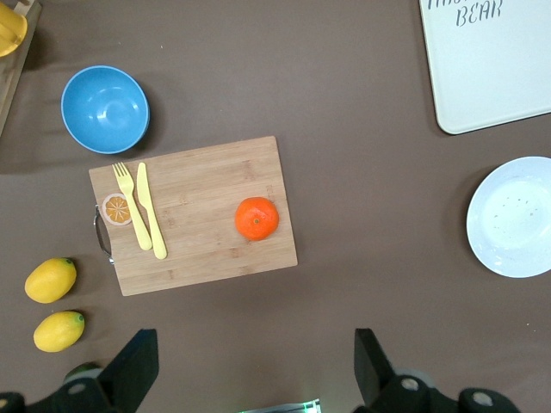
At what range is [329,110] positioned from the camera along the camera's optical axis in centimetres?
58.3

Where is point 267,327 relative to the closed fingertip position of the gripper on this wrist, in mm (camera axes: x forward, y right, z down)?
(478, -11, 164)

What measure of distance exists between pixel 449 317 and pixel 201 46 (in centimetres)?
68.2

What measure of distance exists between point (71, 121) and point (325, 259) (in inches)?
19.25

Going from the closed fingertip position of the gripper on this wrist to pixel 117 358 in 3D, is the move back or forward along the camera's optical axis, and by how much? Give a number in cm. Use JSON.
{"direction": "back", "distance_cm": 4.2}

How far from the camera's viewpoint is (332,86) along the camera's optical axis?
0.576m

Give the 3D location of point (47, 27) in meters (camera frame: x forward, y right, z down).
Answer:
(0.542, -0.377, -0.300)

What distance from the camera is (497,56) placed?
577 millimetres

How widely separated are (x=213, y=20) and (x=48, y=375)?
726 mm

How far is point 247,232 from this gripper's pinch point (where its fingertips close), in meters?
0.387

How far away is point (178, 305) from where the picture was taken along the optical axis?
0.628 metres

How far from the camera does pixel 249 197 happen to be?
59.0 cm

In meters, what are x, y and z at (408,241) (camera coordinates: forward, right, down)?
(0.626, 0.245, 0.059)

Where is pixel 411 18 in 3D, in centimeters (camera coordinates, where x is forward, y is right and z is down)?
(56.4, 22.6, -32.7)

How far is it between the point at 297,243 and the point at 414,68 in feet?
1.220

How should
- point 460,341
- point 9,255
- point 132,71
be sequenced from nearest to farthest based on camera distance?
point 132,71
point 9,255
point 460,341

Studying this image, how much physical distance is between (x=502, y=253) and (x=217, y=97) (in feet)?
1.977

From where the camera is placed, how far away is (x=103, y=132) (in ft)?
1.832

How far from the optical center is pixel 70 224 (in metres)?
0.595

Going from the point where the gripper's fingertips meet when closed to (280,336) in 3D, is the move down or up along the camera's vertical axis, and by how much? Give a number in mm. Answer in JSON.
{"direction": "down", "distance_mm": 184}

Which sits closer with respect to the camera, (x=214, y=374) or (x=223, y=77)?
(x=223, y=77)

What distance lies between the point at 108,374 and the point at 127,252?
1.734ft

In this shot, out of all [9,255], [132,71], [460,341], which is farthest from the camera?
[460,341]

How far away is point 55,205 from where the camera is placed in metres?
0.588

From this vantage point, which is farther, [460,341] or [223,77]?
[460,341]

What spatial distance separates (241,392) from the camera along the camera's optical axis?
663mm

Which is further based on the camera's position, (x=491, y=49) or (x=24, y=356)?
(x=24, y=356)
